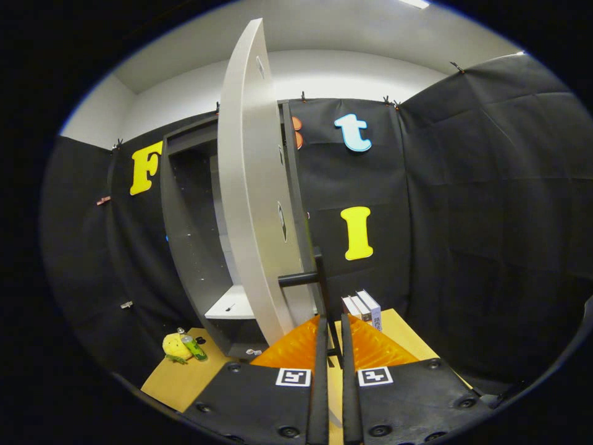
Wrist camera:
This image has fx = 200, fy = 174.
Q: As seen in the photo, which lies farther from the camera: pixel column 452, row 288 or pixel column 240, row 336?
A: pixel column 452, row 288
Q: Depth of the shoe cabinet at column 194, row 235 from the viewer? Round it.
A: 24 inches
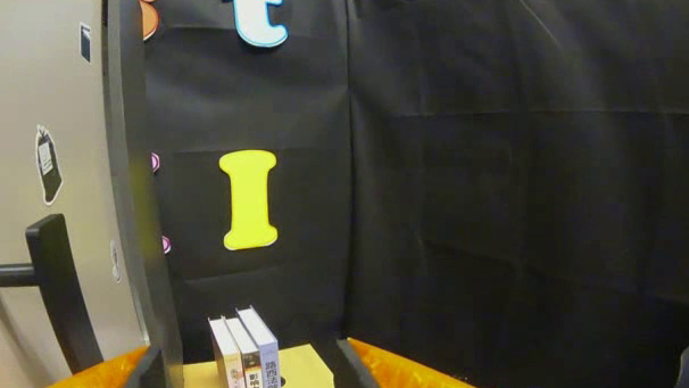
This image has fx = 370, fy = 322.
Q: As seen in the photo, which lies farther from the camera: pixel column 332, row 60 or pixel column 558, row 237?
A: pixel column 332, row 60
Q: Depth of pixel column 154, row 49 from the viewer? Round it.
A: 35 inches
